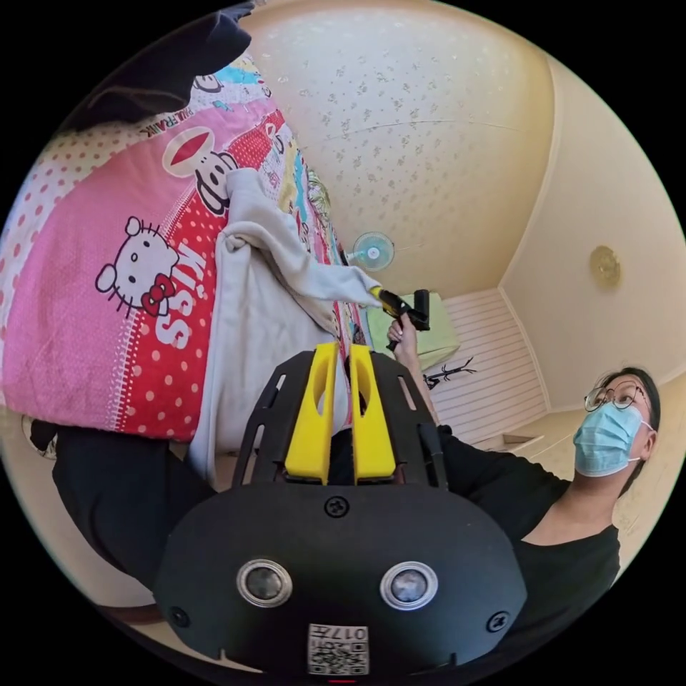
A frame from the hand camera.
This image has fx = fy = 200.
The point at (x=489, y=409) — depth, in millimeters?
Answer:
It's 2312 mm away.
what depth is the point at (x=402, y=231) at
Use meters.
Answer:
Depth: 1.705 m.
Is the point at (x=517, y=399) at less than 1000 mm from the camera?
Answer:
nope
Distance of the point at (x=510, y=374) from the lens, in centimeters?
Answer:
The camera is 233.1 cm from the point at (x=510, y=374).
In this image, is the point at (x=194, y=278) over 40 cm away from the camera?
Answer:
nope
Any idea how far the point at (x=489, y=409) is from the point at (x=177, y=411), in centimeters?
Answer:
I get 314.3 cm.
